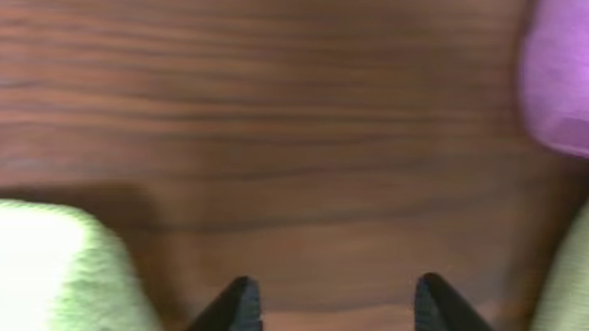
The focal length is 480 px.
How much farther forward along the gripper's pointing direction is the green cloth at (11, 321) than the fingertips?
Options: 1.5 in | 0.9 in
0.9 in

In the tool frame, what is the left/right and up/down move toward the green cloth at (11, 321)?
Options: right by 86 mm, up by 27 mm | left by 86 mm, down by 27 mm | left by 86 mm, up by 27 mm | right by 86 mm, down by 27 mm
left by 86 mm, down by 27 mm

